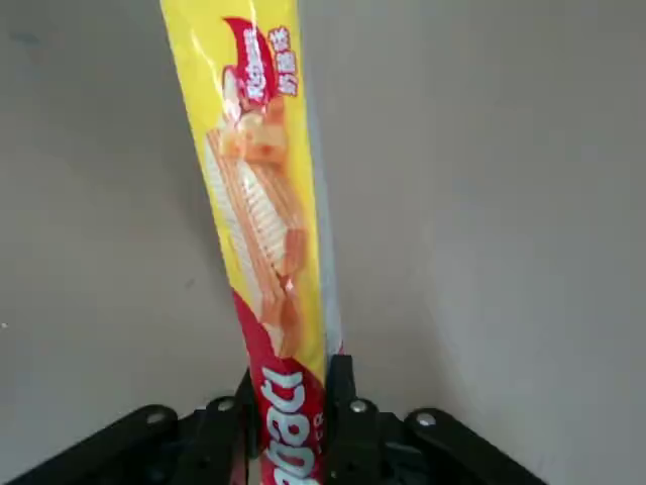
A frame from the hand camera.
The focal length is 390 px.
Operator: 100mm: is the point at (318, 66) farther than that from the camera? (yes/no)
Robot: Yes.
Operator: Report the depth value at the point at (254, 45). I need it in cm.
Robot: Roughly 8cm.
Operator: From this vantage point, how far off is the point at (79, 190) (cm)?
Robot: Roughly 29cm.
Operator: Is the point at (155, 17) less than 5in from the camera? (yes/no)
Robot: No.
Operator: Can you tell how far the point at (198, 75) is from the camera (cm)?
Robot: Roughly 9cm.
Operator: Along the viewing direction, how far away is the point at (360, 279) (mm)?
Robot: Roughly 315mm.
